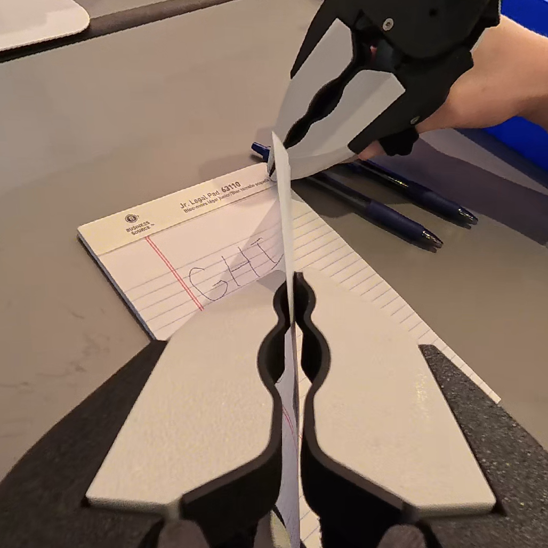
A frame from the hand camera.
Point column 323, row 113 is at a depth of 10.6 inches.
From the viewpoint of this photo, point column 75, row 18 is 13.8 inches away.
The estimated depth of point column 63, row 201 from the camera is 9.7 inches.
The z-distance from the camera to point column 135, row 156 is 10.9 inches.
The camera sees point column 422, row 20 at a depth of 8.6 inches.
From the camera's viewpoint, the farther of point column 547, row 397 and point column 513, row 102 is point column 513, row 102.
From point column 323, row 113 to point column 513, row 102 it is 4.5 inches.
